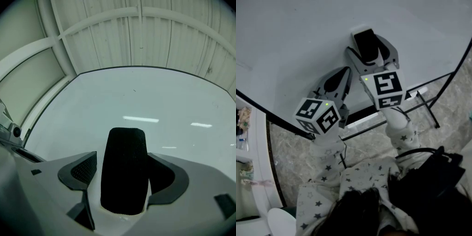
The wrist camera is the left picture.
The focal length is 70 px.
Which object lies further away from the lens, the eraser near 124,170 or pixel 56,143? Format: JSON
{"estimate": "pixel 56,143"}
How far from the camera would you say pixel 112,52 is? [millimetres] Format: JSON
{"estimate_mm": 1042}
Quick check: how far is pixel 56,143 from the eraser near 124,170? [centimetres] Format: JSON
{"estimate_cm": 18.0}
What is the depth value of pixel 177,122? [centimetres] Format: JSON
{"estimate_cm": 12.3}
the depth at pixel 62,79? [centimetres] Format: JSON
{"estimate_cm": 123.5}
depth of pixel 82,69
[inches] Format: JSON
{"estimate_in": 50.0}
